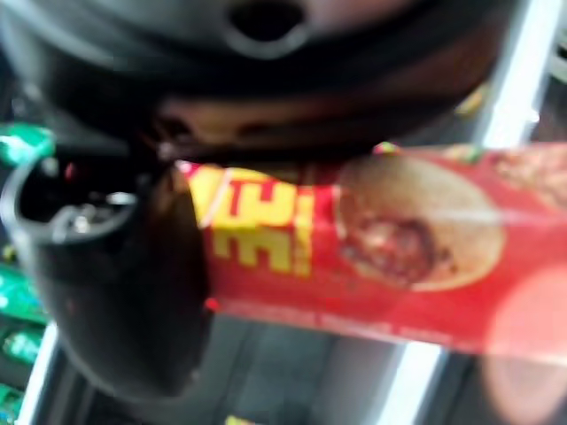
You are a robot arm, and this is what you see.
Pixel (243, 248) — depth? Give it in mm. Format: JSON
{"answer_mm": 74}
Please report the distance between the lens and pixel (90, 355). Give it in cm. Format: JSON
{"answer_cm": 6.9}
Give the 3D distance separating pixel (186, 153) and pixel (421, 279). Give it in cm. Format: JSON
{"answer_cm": 6.8}
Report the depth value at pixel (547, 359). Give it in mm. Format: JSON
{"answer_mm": 70}
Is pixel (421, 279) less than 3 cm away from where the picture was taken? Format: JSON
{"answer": false}
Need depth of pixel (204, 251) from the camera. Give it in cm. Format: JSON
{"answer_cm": 7.5}
